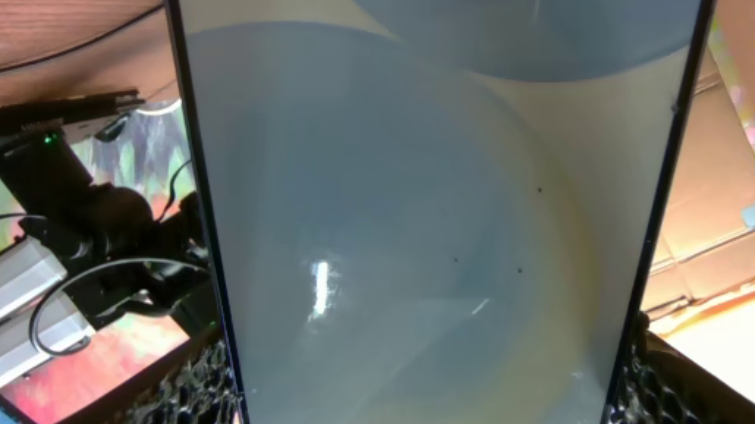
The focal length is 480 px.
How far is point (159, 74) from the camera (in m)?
0.57
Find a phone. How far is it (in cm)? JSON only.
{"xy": [440, 62], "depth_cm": 6.8}
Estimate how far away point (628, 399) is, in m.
0.09
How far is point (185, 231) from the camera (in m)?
0.46
